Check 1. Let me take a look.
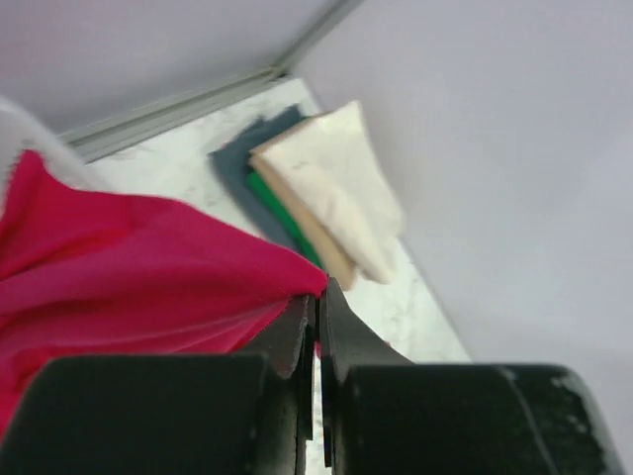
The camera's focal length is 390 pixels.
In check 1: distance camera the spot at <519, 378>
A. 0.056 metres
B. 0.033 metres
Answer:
B. 0.033 metres
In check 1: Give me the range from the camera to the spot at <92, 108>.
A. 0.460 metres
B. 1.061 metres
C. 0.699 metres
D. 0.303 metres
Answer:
A. 0.460 metres
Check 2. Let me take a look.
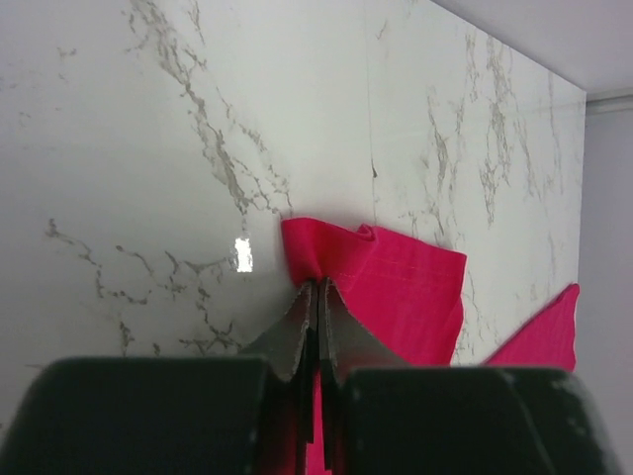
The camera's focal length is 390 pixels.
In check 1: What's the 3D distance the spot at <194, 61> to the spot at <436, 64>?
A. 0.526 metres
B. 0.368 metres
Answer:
B. 0.368 metres
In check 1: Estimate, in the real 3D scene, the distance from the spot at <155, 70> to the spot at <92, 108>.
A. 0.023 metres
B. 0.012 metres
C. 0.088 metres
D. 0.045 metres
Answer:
C. 0.088 metres
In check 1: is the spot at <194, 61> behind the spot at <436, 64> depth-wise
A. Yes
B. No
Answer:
B. No
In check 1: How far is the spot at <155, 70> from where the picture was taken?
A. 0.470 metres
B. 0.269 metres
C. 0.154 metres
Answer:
A. 0.470 metres
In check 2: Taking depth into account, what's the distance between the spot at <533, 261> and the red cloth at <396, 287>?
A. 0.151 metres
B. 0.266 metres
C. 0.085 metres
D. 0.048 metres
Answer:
B. 0.266 metres
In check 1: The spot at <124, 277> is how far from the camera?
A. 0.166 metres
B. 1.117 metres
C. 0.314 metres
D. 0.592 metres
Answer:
A. 0.166 metres
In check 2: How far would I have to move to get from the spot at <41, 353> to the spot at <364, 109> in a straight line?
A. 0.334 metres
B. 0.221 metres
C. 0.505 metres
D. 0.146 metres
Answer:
D. 0.146 metres
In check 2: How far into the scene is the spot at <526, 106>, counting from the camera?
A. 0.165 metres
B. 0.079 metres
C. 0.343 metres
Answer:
C. 0.343 metres
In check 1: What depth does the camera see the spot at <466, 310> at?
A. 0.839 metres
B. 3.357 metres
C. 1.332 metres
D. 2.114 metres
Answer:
A. 0.839 metres
